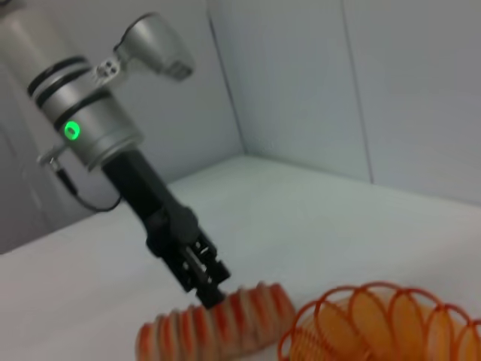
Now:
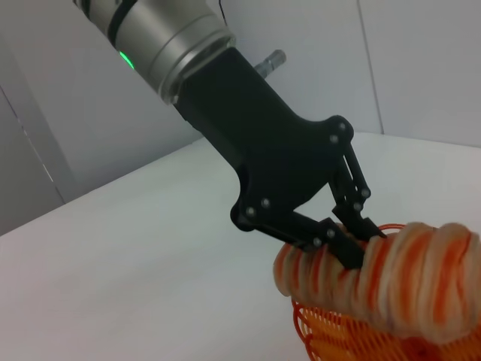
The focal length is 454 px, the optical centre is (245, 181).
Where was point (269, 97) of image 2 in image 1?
moved
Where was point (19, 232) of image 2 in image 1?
[2, 261]
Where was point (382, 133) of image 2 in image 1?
[372, 182]
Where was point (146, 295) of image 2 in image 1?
[125, 341]
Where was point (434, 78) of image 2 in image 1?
[424, 134]
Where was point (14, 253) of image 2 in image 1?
out of view
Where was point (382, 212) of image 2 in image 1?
[369, 266]
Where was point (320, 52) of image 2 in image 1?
[314, 99]
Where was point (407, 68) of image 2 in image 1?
[398, 122]
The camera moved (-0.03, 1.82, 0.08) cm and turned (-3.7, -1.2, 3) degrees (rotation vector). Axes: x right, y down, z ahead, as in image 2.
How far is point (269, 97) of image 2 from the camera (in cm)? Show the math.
Match in image 1: it moved, so can't triangulate
Estimated depth ≈ 22.1 cm
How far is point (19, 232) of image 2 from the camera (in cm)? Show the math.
Match in image 1: (2, 261)
Lens distortion: small
Without the rotation = (2, 261) rotated by (3.7, 1.2, -3) degrees = (20, 242)
Shift in y = 242 - 232 = 10 px
Pixels from centre = 242 - 181 = 61 px
Depth = (focal length × move down - pixels from centre × move ahead) / shift = (454 × 1.82 - 61 × 0.08) / 10 = (826.28 - 4.88) / 10 = 821.4 / 10 = 82.1 cm
